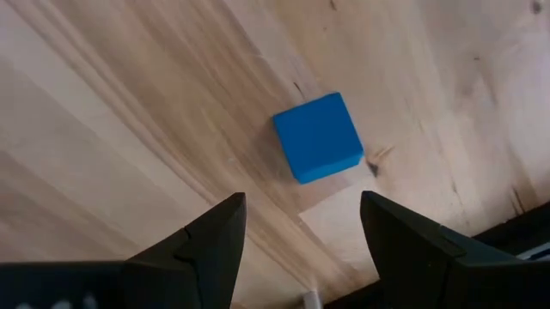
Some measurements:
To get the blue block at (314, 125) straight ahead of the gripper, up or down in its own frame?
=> To aim directly at the blue block at (314, 125), the end effector must shift, in its own frame, up.
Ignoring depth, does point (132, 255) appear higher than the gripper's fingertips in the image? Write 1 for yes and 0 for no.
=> 0.
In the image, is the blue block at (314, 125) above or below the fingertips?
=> In the image, the blue block at (314, 125) is above the fingertips.
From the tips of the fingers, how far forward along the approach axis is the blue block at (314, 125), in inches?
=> The approach-axis offset between the TCP and the blue block at (314, 125) is 0.8in.
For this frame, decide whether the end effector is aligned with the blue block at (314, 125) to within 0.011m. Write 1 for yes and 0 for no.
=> 0
